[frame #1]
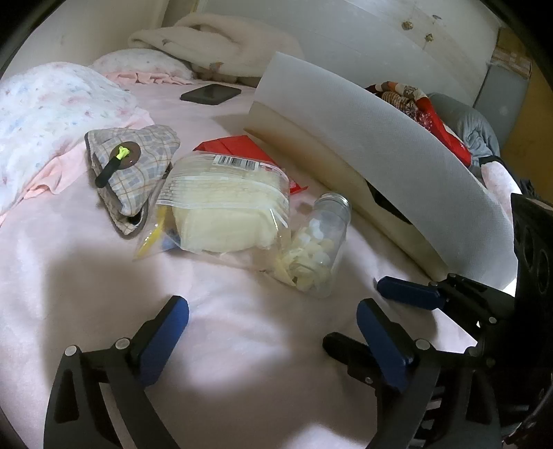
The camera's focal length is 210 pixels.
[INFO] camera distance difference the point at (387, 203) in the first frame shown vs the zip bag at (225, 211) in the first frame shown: 0.06 metres
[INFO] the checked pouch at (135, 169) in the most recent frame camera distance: 0.11 metres
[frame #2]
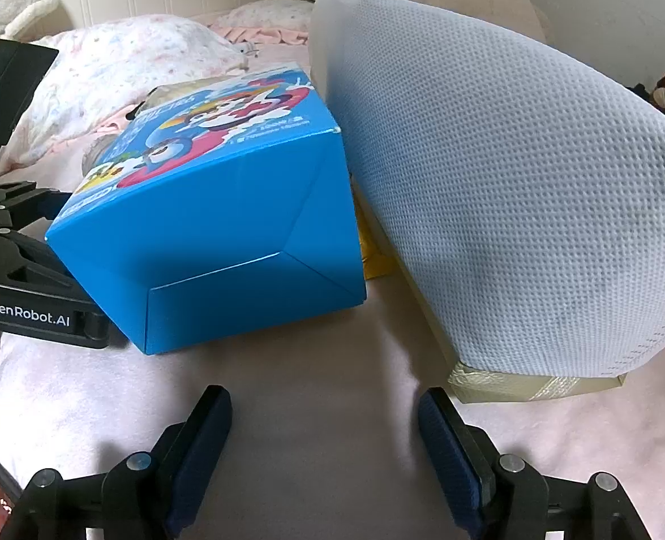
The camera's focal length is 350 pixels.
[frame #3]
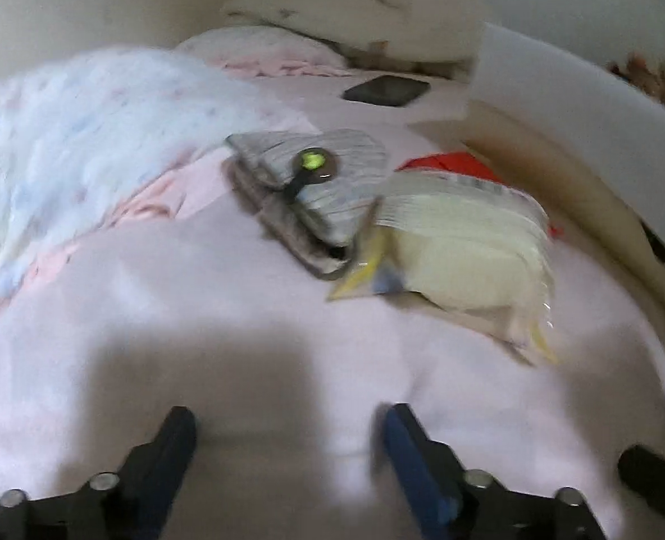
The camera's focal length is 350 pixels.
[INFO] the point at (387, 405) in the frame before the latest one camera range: 0.11 metres
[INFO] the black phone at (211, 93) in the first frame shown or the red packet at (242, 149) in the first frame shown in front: The red packet
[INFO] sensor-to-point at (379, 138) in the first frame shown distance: 0.13 metres
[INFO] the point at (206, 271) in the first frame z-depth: 0.12 metres
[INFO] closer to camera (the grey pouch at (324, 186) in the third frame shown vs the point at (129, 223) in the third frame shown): The grey pouch at (324, 186) in the third frame shown
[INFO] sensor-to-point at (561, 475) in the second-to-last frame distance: 0.09 metres
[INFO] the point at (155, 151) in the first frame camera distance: 0.12 metres
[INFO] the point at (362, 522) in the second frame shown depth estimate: 0.08 metres
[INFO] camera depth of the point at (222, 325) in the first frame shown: 0.10 metres
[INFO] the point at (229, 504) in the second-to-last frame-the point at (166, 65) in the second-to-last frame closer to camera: The point at (229, 504) in the second-to-last frame
